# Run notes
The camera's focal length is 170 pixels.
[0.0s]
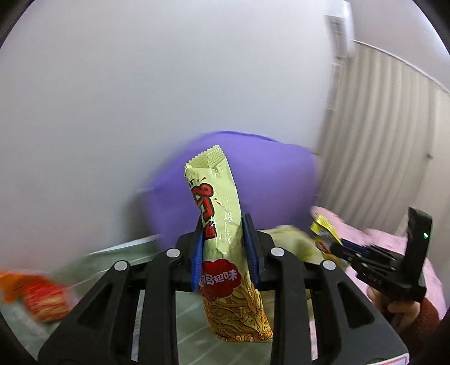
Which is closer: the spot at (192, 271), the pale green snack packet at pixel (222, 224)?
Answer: The spot at (192, 271) is the nearer one.
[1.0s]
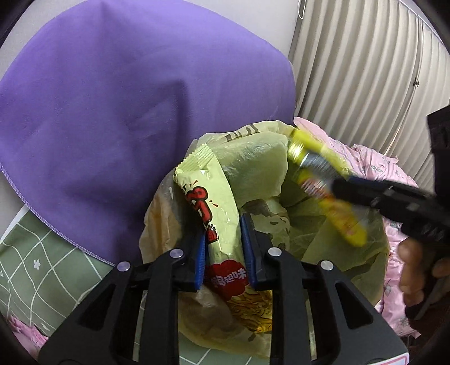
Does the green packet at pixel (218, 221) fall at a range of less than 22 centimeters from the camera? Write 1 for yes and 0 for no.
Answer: 1
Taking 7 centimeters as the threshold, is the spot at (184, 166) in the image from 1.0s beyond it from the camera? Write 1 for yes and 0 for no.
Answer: 1
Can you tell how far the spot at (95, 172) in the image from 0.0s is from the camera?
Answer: That's 21.6 centimeters.
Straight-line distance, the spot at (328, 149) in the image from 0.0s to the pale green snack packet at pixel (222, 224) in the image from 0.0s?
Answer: Just about 166.5 centimeters.
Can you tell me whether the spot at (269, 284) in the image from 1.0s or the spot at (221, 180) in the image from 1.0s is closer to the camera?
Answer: That's the spot at (269, 284) in the image from 1.0s.
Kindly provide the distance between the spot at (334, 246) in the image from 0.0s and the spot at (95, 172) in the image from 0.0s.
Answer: Roughly 37.4 centimeters.
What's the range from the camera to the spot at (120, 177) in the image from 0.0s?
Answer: The depth is 25.7 centimeters.
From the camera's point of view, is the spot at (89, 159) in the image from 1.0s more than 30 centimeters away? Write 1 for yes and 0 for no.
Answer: 0
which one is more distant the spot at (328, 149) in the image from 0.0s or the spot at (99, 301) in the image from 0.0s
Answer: the spot at (328, 149) in the image from 0.0s
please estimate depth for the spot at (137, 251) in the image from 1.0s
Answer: Depth: 16.9 centimeters.
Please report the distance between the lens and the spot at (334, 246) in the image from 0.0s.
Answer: It's 19.6 centimeters away.
